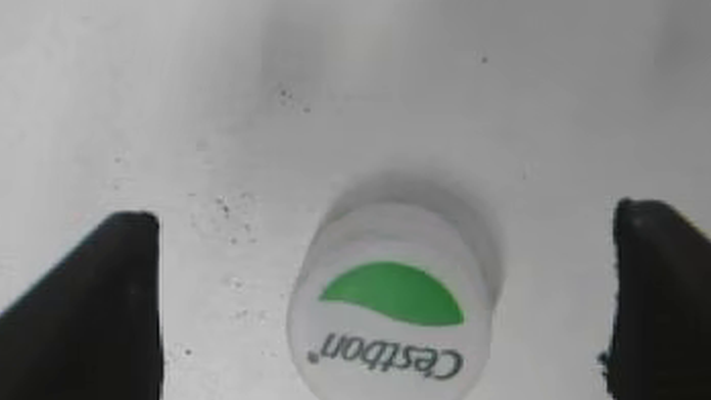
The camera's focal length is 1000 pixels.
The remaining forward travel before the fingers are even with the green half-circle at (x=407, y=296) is 2 centimetres.
